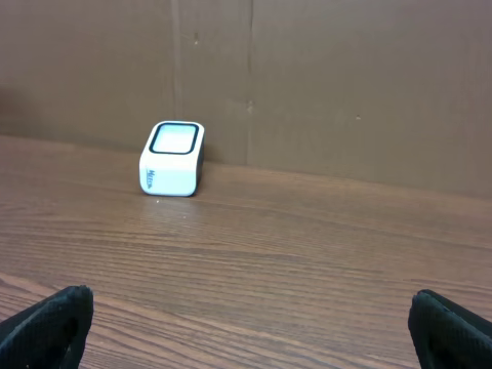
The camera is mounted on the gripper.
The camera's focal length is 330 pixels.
Measured across, the white barcode scanner at x=171, y=155 comes to 9.6 cm.
The white barcode scanner at x=171, y=155 lies at roughly 52.6 cm from the camera.
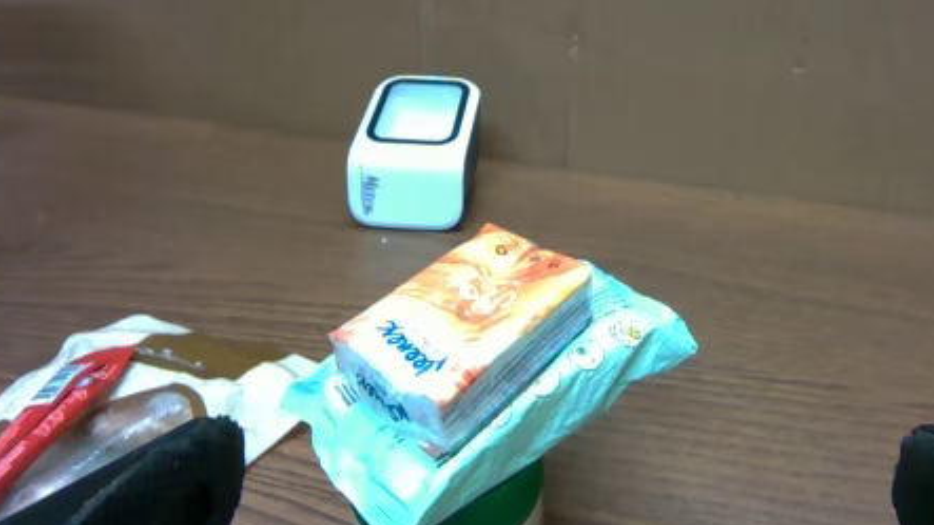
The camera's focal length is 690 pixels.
The snack packet at x=443, y=348 lies at roughly 20.4 cm from the camera.
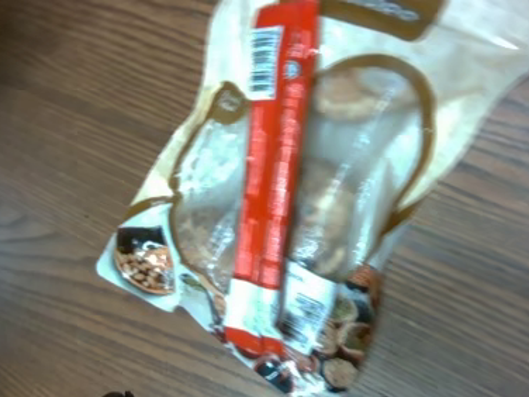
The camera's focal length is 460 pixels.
The packet at x=405, y=65 lies at roughly 18.2 cm from the camera.
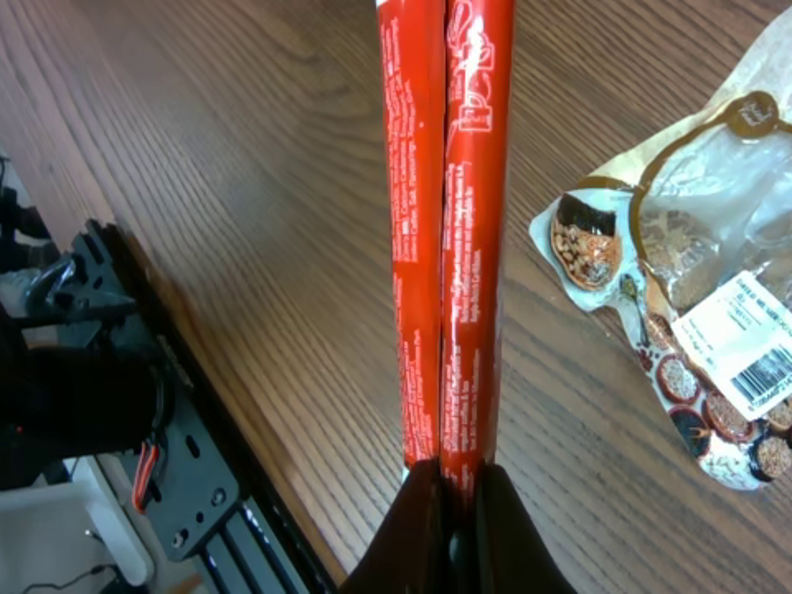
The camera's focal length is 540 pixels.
The snack bag at x=777, y=236 lies at roughly 21.7 cm from the camera.
